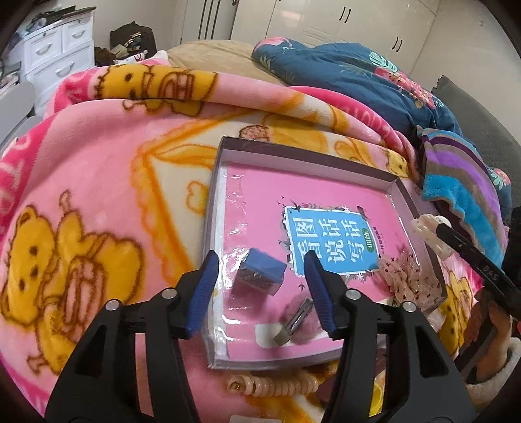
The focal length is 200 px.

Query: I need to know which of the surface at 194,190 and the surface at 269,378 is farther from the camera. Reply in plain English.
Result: It's the surface at 194,190.
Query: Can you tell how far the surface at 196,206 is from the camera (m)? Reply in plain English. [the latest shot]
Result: 0.202 meters from the camera.
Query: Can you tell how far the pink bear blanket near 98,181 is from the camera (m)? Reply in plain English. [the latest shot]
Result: That's 0.178 meters.
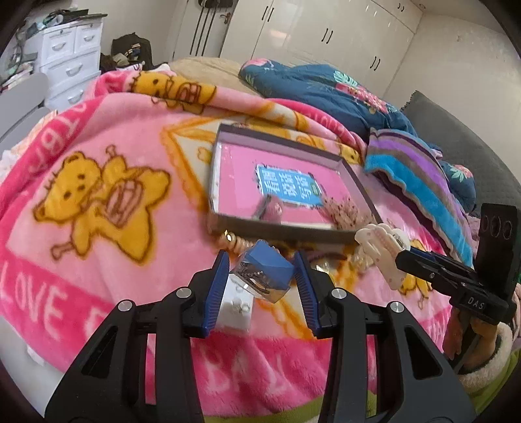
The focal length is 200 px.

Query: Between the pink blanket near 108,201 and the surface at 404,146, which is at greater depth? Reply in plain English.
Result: The surface at 404,146 lies farther out.
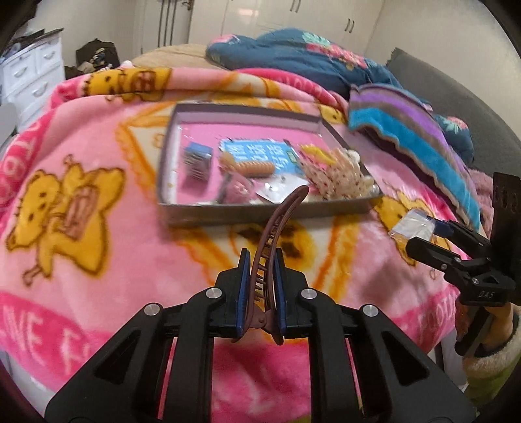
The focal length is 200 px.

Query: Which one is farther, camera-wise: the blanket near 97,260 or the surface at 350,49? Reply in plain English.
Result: Probably the surface at 350,49.
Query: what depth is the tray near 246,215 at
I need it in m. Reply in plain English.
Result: Approximately 0.210 meters.
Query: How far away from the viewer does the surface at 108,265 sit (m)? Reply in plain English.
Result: Close to 0.147 meters.
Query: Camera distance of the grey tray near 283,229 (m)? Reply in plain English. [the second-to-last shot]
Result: That's 0.246 meters.
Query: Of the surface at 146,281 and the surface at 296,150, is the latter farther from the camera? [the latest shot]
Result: yes
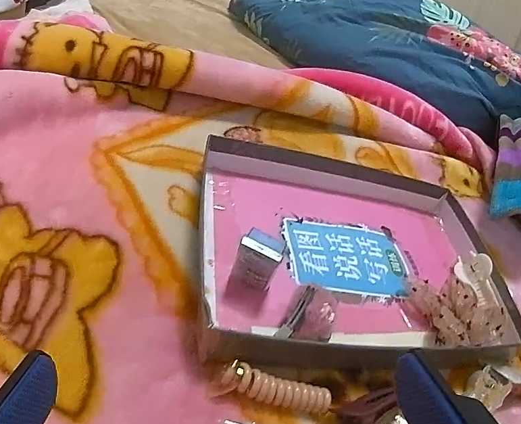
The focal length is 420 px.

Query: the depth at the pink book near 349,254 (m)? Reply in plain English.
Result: The depth is 0.385 meters.
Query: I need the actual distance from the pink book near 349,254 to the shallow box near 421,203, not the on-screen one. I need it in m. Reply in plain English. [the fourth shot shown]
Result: It's about 0.169 meters.
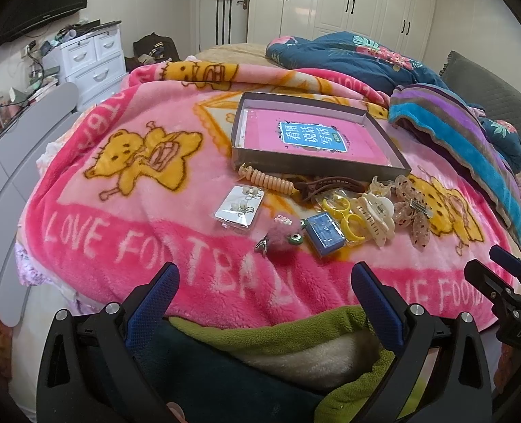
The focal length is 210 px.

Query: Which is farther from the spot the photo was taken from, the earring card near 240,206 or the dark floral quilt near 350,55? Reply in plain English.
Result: The dark floral quilt is the farther one.
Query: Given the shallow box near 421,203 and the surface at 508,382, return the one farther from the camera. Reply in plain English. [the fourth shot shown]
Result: I'd go with the shallow box near 421,203.
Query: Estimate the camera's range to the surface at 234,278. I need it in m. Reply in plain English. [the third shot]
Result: Somewhere near 0.087 meters.
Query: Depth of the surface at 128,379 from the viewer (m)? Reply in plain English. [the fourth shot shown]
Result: I'd estimate 0.233 meters.
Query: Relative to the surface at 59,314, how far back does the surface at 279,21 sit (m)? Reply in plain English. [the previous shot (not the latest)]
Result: 0.573 meters, approximately.
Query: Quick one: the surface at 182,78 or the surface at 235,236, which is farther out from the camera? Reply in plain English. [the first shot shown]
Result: That's the surface at 182,78.
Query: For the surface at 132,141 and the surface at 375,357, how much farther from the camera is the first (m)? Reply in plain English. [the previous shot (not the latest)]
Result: The surface at 132,141 sits 0.152 meters further back.
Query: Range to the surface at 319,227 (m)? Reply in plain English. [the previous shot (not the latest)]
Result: Its depth is about 0.409 meters.
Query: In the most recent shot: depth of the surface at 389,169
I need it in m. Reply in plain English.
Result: It's 0.292 meters away.
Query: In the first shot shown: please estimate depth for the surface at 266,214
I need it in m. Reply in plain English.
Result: I'd say 0.220 meters.
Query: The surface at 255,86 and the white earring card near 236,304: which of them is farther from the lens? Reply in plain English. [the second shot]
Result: The surface at 255,86 sits farther back.
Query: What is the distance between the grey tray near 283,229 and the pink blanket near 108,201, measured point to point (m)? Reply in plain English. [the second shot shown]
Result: My estimate is 0.235 meters.
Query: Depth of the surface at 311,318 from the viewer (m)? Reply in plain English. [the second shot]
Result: Maybe 0.073 meters.
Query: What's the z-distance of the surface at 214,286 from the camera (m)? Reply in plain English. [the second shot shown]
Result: Looks like 0.089 meters.
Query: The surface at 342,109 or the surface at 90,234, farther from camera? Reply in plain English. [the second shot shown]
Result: It would be the surface at 342,109.
